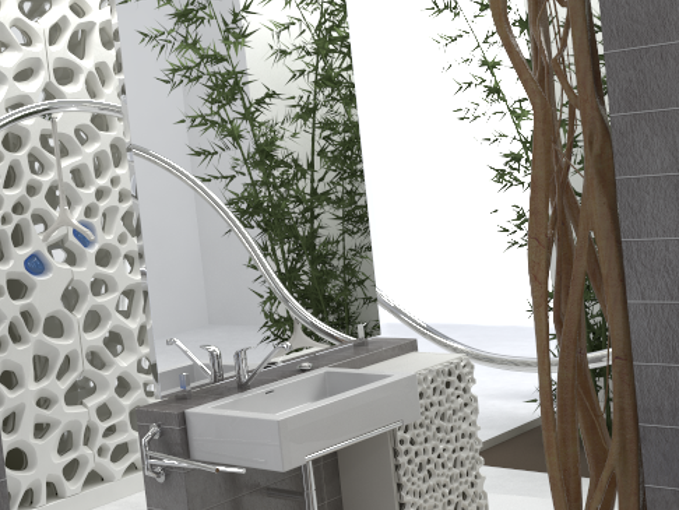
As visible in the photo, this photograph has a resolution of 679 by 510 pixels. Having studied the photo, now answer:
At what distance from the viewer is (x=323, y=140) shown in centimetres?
443

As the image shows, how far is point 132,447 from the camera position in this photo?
665 cm

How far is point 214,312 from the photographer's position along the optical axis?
4002 millimetres

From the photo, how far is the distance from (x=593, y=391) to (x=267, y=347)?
55.2 inches

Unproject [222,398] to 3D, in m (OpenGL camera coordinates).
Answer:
(-0.36, -0.45, -3.84)

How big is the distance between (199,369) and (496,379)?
501cm

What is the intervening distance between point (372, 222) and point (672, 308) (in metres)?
9.18

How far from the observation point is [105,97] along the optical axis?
21.4 feet

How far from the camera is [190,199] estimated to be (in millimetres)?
3932

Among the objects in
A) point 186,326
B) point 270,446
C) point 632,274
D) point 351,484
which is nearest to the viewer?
point 632,274

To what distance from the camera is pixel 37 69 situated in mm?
6214

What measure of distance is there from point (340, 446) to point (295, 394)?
399mm

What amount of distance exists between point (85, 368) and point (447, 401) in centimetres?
267

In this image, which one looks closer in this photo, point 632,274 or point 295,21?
point 632,274

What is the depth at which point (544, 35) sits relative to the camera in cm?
303

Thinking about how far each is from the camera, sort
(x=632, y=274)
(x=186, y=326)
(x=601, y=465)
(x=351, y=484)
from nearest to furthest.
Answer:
(x=632, y=274) < (x=601, y=465) < (x=186, y=326) < (x=351, y=484)

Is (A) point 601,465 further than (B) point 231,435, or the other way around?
(B) point 231,435

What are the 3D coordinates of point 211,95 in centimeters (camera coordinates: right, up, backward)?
(-42, 52, -401)

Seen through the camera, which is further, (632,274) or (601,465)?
(601,465)

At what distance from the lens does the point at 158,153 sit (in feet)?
12.6

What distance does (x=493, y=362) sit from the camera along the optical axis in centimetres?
521

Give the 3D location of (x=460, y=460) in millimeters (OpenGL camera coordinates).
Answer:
(414, -709, -4345)

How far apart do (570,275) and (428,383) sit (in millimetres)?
1244
